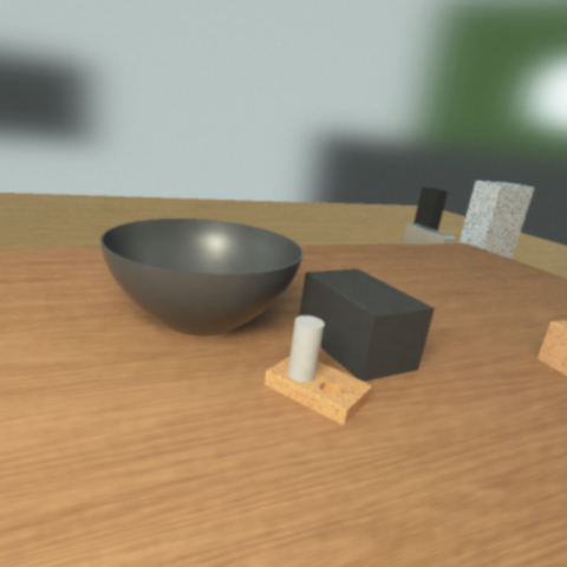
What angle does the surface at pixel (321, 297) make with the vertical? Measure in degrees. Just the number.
0

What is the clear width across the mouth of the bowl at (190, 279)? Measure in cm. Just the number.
22.2

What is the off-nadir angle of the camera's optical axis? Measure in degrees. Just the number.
70

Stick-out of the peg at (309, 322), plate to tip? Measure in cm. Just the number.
5.4

